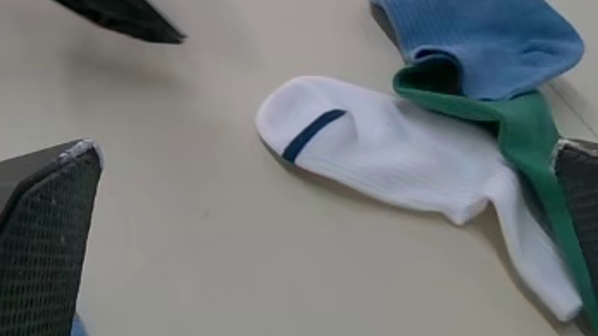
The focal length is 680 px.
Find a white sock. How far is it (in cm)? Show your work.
Pixel: (407, 155)
Edges: (285, 86), (554, 244)
Size in pixels = sqrt((554 - 285)**2 + (244 - 86)**2) = 312 px
Real size ~ 14.9 cm
Distance from the camera = focal length * real size / size in pixels = 680 * 14.9 / 312 = 32.5 cm
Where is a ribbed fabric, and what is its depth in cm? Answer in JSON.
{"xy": [485, 21], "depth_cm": 39.7}
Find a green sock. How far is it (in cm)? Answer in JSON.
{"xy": [523, 121], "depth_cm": 32.6}
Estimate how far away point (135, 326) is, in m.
0.247
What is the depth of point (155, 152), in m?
0.319
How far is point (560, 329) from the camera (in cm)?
26.8
